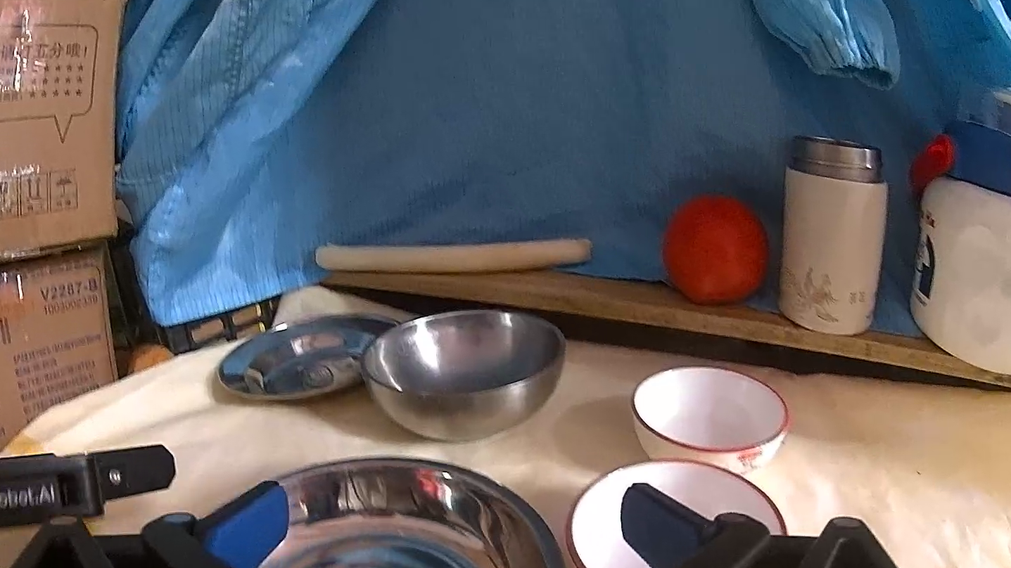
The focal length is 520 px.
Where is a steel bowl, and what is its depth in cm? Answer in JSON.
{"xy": [461, 372], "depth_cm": 34.1}
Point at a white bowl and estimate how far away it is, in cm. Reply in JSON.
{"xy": [599, 528], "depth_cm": 20.2}
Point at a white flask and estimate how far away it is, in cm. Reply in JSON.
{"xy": [831, 238], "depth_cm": 22.5}
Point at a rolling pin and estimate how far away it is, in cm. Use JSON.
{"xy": [448, 256], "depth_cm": 40.2}
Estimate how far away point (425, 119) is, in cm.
40.3
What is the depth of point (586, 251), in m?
0.38
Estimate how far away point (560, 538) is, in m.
0.23
